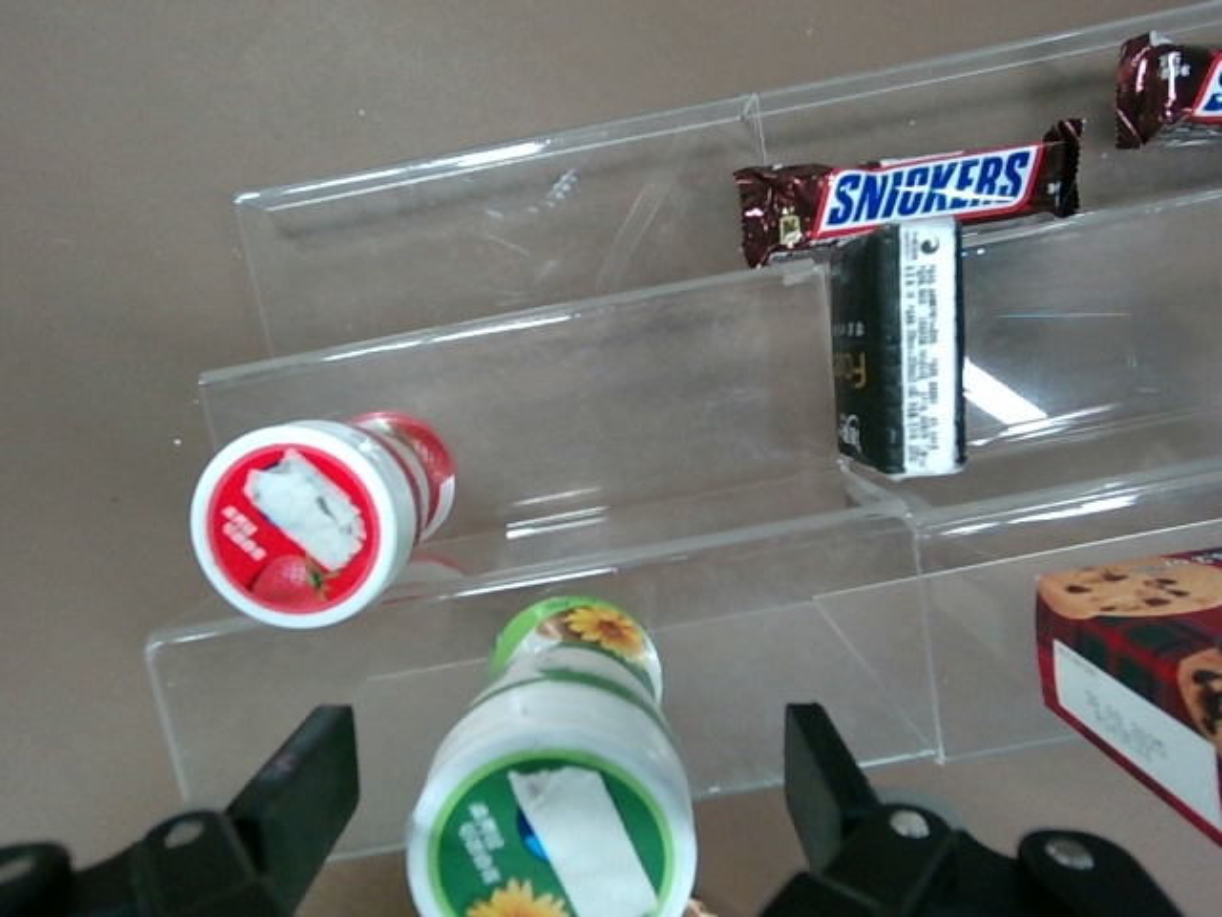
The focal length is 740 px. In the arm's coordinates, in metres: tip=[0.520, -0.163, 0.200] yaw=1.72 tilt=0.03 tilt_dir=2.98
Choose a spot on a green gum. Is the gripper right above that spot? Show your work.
Green gum: at (554, 795)
Going straight down, the gripper lands at: (573, 712)
Error right in the picture ≈ -0.002 m
Error up in the picture ≈ -0.005 m
Picture right, in the arm's axes = (cos(yaw), sin(yaw)) = (cos(1.72), sin(1.72)) = (-0.149, 0.989)
Picture up, in the arm's axes = (-sin(yaw), cos(yaw)) = (-0.989, -0.149)
Move = error right * picture right + error up * picture up = -0.002 * (-0.149, 0.989) + (-0.005) * (-0.989, -0.149) = (0.005, -0.001) m
Target = tip + move = (0.520, -0.163) + (0.005, -0.001) = (0.525, -0.164) m
Distance to move = sqrt(0.005^2 + (-0.001)^2) = 0.005 m
Lined up (within 0.02 m)? 0.005 < 0.02, so yes
